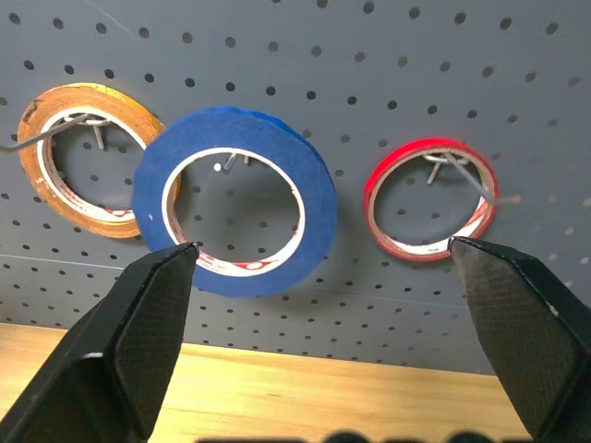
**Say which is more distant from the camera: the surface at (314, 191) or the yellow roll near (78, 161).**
The yellow roll near (78, 161)

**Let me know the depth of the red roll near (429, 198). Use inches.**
9.1 in

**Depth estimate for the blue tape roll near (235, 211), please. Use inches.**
9.7 in

